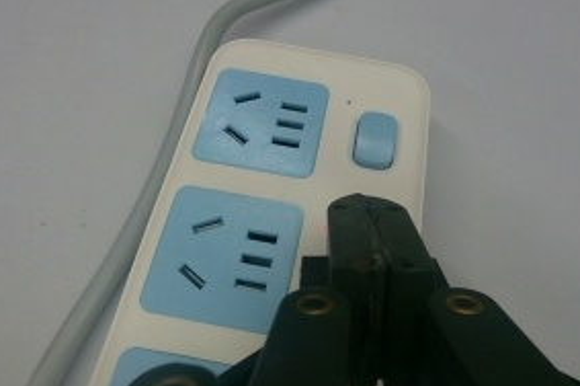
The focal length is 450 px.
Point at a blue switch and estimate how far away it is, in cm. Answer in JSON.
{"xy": [376, 124], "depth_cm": 12.8}
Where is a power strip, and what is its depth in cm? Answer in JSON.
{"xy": [306, 128], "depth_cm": 12.7}
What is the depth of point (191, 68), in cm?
15.2
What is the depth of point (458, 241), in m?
0.146
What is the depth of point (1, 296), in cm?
13.0
